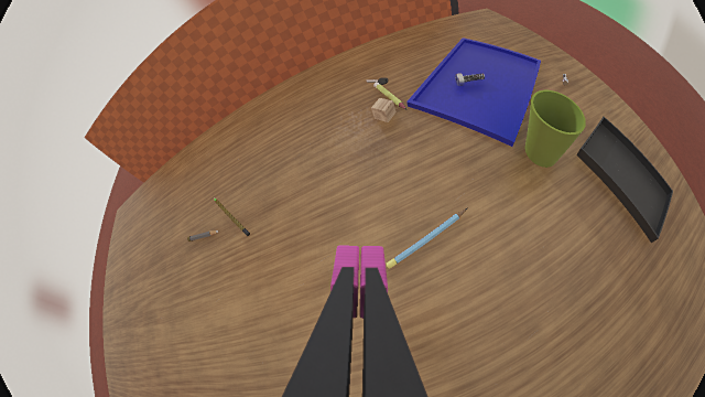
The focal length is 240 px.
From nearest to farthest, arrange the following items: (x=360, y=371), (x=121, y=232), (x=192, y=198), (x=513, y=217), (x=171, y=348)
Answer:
(x=360, y=371) → (x=513, y=217) → (x=171, y=348) → (x=192, y=198) → (x=121, y=232)

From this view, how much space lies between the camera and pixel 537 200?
0.816 feet

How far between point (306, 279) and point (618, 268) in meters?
0.417

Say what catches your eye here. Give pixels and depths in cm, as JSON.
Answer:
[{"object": "pencil", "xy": [425, 239], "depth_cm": 27.1}, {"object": "cup", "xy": [548, 138], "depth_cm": 21.6}, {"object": "tray", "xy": [485, 97], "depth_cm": 34.4}, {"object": "bolt", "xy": [468, 78], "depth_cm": 35.6}, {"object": "pen", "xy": [231, 217], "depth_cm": 38.4}, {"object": "cube", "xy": [383, 110], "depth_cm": 36.2}]

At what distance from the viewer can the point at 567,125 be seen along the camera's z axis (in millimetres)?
228

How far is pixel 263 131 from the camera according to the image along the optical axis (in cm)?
48.1

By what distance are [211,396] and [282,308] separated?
21.1 centimetres

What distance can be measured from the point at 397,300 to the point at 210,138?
0.585 m

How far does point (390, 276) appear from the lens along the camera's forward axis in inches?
10.67

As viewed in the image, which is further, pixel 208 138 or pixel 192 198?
pixel 208 138

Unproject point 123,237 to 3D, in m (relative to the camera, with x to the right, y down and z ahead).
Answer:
(-0.726, 0.124, 0.530)

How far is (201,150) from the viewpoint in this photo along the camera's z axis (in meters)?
0.544

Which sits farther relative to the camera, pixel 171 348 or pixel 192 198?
pixel 192 198

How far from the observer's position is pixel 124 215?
1.930 feet

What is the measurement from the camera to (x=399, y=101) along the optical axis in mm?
385

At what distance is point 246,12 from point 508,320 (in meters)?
0.896

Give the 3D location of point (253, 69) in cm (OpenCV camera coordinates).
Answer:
(-33.3, -42.8, 69.4)

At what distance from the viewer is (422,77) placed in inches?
16.25
